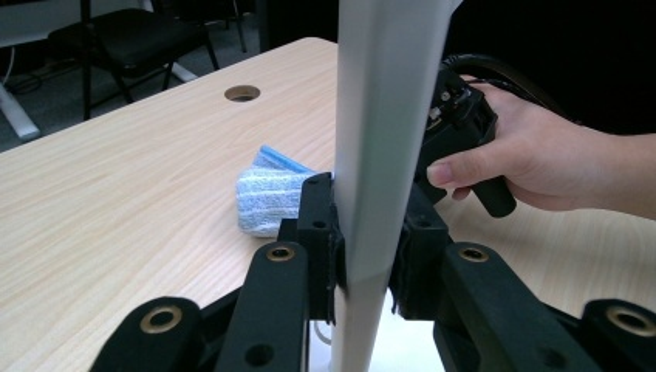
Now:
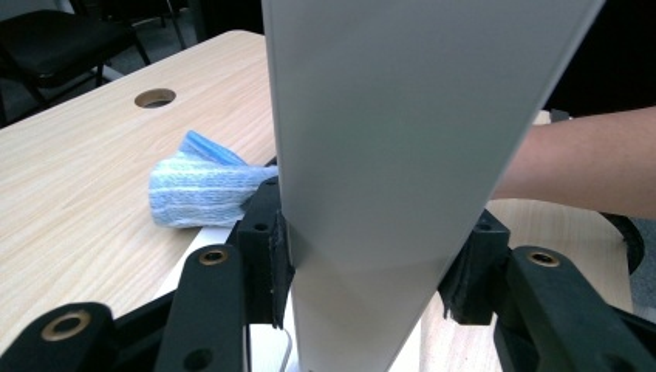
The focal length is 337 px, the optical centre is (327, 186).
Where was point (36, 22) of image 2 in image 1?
[125, 19]
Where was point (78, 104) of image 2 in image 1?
[176, 93]
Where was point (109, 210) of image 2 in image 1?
[207, 187]
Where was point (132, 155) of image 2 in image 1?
[225, 142]
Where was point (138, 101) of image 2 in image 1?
[227, 94]
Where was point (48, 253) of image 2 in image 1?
[160, 218]
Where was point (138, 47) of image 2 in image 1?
[208, 46]
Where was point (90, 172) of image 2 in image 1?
[190, 153]
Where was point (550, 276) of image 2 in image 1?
on the gripper
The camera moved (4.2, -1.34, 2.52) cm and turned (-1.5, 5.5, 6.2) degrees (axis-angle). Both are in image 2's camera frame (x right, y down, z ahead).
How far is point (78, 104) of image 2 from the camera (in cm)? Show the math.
Match in image 1: (176, 93)
Lens distortion: small
Without the rotation = (176, 93) rotated by (1.5, -5.5, -6.2) degrees = (124, 98)
Shift in x = 124 − 78 = 46 px
Pixels from centre = 124 − 327 = -203 px
Depth = (focal length × move right − pixels from centre × move ahead) / shift = (337 × 4.2 − (-203) × 2.52) / 46 = (1415.4 − (-511.56)) / 46 = 1926.96 / 46 = 41.9 cm
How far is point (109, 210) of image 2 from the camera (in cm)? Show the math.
Match in image 1: (207, 187)
Lens distortion: small
Without the rotation = (207, 187) rotated by (1.5, -5.5, -6.2) degrees = (170, 193)
Shift in x = 170 − 109 = 61 px
Pixels from centre = 170 − 327 = -157 px
Depth = (focal length × move right − pixels from centre × move ahead) / shift = (337 × 4.2 − (-157) × 2.52) / 61 = (1415.4 − (-395.64)) / 61 = 1811.04 / 61 = 29.7 cm
